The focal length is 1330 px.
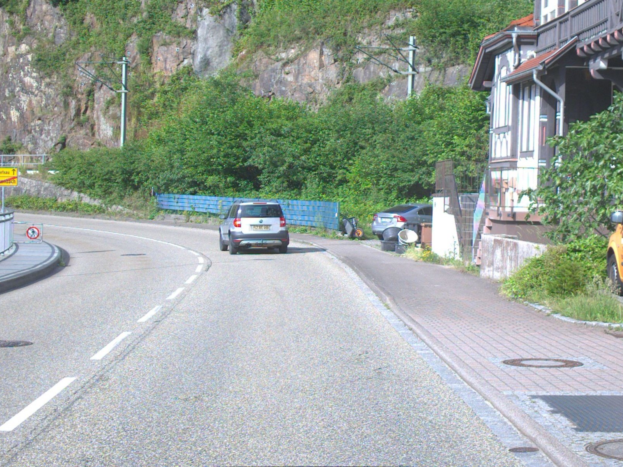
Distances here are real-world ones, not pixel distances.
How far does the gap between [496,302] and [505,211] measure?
776 centimetres

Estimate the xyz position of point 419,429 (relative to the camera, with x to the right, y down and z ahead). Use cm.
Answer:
(79, 141, 971)

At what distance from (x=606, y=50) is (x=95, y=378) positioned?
16456 millimetres

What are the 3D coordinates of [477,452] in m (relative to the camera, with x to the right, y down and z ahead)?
(1.09, 1.42, 8.75)

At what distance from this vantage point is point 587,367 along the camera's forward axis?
1316 centimetres

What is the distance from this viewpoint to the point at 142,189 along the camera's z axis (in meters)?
75.3

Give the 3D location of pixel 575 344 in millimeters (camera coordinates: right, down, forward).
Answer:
(3023, 1261, 15274)

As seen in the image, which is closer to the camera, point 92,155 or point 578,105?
point 578,105

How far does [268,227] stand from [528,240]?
16370 mm

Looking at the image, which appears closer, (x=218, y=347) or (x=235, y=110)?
(x=218, y=347)

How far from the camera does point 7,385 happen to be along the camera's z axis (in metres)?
12.0

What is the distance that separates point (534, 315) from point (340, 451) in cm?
1035

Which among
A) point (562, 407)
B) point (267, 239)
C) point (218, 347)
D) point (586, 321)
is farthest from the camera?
point (267, 239)

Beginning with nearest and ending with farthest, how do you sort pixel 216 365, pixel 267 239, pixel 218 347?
pixel 216 365 → pixel 218 347 → pixel 267 239

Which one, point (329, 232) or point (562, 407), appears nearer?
point (562, 407)

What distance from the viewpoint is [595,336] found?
1632 cm

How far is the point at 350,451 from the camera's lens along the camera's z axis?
8723 millimetres

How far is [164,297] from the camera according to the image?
23067 millimetres

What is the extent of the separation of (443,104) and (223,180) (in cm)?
1155

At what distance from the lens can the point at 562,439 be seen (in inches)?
354

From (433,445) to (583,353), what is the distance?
19.5 ft

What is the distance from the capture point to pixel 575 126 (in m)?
27.6

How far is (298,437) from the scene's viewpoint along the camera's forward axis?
9.15 metres
